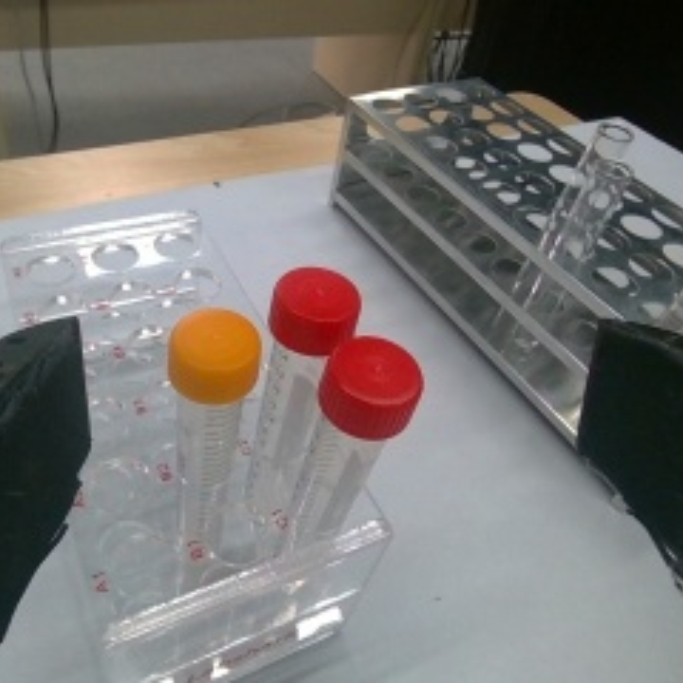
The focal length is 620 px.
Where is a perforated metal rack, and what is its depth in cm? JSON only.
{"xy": [456, 163], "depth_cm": 31.2}
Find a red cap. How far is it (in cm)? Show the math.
Position in the image: (374, 382)
Edges: (324, 372), (416, 403)
Apparent size = √((416 - 324)² + (403 - 372)²) = 97 px
True size ≈ 2.0 cm
Depth = focal length × true size / apparent size = 620 × 2.0 / 97 = 12.8 cm
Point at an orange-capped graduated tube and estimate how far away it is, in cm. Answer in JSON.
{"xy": [214, 337], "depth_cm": 13.8}
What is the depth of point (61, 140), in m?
1.739
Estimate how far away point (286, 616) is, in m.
0.176
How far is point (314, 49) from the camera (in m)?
2.429
